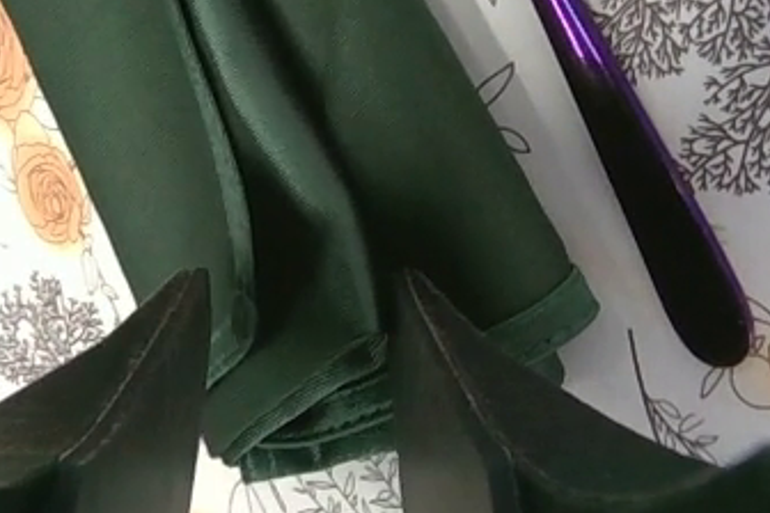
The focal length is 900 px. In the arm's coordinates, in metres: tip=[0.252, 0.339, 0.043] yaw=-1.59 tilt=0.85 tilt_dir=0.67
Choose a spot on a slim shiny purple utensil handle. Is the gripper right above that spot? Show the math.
Slim shiny purple utensil handle: at (695, 278)
Where the gripper would land: (310, 284)
Offset right in the image ≈ 0.057 m
Offset up in the image ≈ 0.007 m
Image right, in the arm's axes = (cos(yaw), sin(yaw)) = (cos(-1.59), sin(-1.59)) = (-0.019, -1.000)
Image up, in the arm's axes = (-sin(yaw), cos(yaw)) = (1.000, -0.019)
Move = offset right × image right + offset up × image up = 0.057 × (-0.019, -1.000) + 0.007 × (1.000, -0.019) = (0.006, -0.057) m
Target = tip + move = (0.252, 0.339) + (0.006, -0.057) = (0.258, 0.282) m
Length of the move = √(0.006² + (-0.057)²) = 0.057 m
Lined up (within 0.02 m)? 0.057 ≥ 0.02, so no
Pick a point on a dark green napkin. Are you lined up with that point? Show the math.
Dark green napkin: at (276, 124)
Where the gripper would land: (310, 284)
Offset right in the image ≈ -0.007 m
Offset up in the image ≈ 0.027 m
Image right, in the arm's axes = (cos(yaw), sin(yaw)) = (cos(-1.59), sin(-1.59)) = (-0.019, -1.000)
Image up, in the arm's axes = (-sin(yaw), cos(yaw)) = (1.000, -0.019)
Move = offset right × image right + offset up × image up = -0.007 × (-0.019, -1.000) + 0.027 × (1.000, -0.019) = (0.027, 0.006) m
Target = tip + move = (0.252, 0.339) + (0.027, 0.006) = (0.279, 0.345) m
Length of the move = √(0.027² + 0.006²) = 0.028 m
Lined up (within 0.02 m)? 0.028 ≥ 0.02, so no
